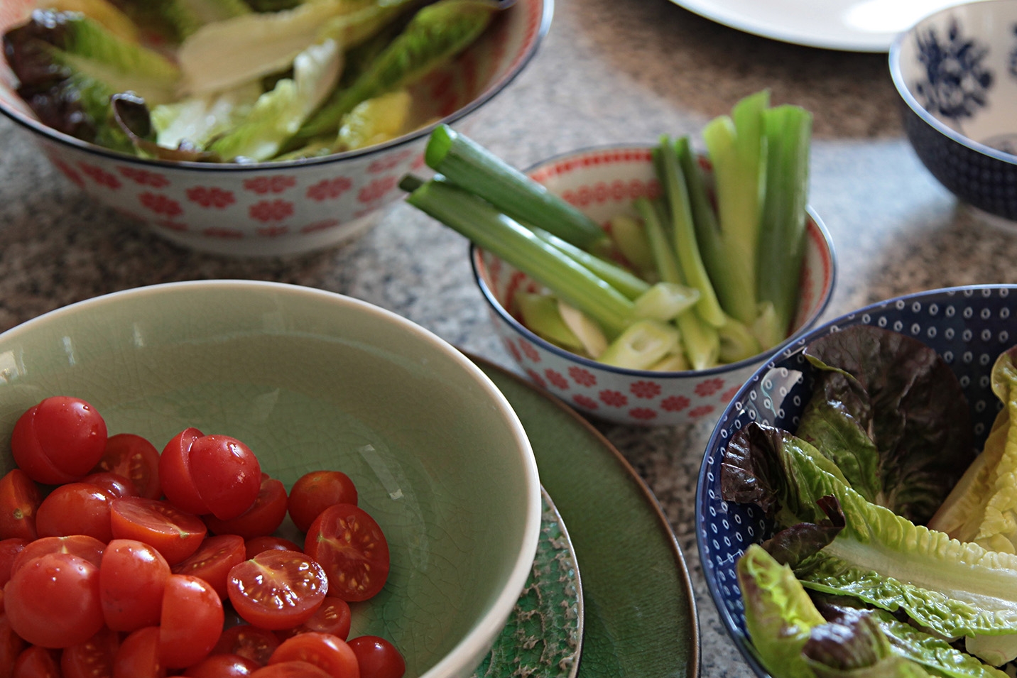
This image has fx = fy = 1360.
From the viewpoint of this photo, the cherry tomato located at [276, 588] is 36.4 centimetres away.
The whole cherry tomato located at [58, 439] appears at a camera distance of 37.7 centimetres.
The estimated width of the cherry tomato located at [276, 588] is 2.6 centimetres.
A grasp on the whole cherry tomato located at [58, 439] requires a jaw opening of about 2.7 centimetres.
